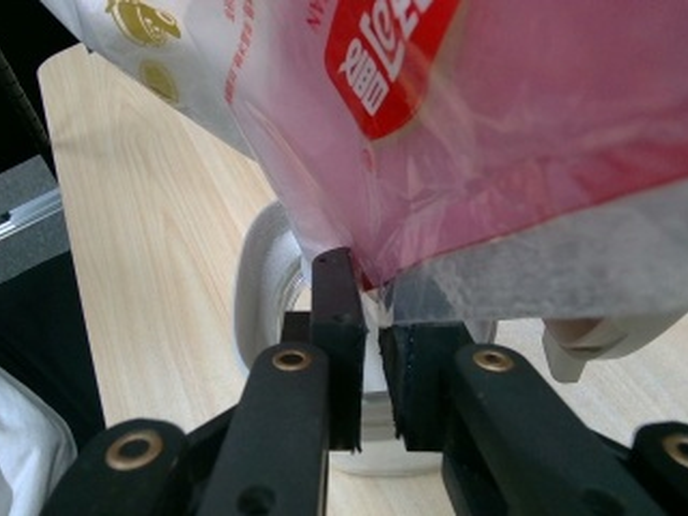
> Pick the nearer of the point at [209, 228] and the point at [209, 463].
point at [209, 463]
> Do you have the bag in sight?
Yes.
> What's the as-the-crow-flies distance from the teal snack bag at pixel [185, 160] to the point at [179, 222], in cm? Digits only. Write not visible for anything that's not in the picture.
not visible
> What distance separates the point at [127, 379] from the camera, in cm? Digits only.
24.8
